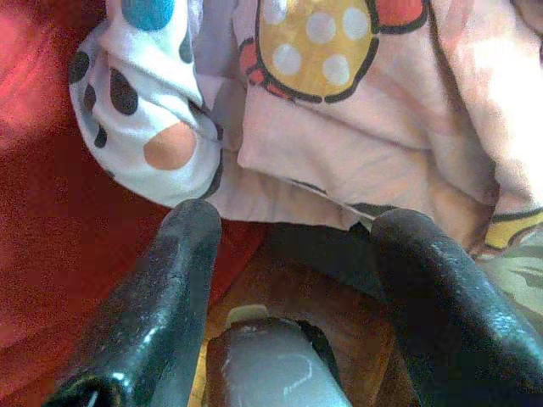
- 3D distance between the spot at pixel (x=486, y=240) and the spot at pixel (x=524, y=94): 7.4 cm.
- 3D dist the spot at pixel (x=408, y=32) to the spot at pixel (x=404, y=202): 9.0 cm.
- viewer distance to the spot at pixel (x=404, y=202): 19.6 cm.
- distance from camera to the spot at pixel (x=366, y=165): 18.4 cm.
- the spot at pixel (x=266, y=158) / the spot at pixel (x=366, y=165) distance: 5.5 cm.
